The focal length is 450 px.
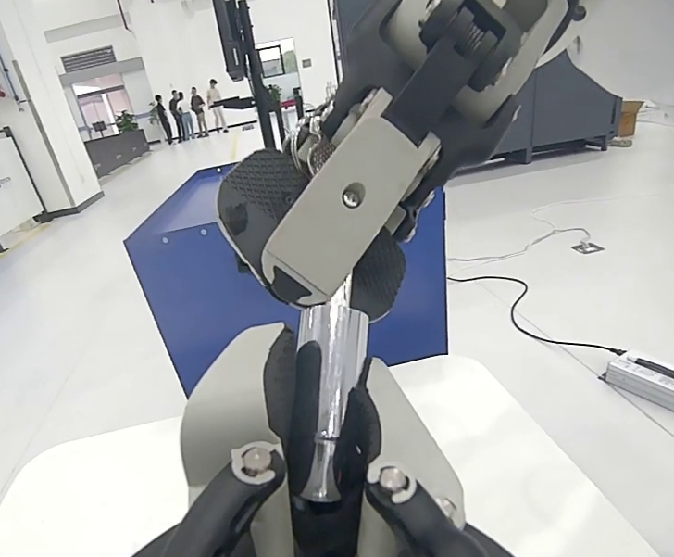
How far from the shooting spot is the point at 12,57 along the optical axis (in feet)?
16.332

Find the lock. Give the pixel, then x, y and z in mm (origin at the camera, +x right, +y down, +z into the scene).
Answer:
[332,399], at (-1, 30, 107)

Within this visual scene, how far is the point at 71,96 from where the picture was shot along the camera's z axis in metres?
6.495

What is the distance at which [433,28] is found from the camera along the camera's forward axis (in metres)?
0.113

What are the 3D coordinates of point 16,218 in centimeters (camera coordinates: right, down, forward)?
(-365.0, -70.5, 505.6)

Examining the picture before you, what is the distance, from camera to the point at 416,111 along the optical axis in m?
0.114

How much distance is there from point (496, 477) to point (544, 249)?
2.439 metres

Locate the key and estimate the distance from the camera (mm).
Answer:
(340,299), 120 mm

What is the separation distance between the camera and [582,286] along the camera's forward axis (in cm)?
209.2

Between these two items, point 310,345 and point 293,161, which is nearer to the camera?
point 310,345

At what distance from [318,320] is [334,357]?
0.037ft

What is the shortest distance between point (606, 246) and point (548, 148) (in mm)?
2576

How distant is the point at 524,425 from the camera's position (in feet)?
1.473

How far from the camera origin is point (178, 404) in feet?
5.363

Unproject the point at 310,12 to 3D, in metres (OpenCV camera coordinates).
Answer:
(-0.339, -3.339, 6.234)

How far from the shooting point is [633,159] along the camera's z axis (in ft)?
13.511

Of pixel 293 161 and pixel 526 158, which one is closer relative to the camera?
pixel 293 161

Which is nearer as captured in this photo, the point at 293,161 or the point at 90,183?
the point at 293,161

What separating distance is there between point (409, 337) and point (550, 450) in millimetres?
263
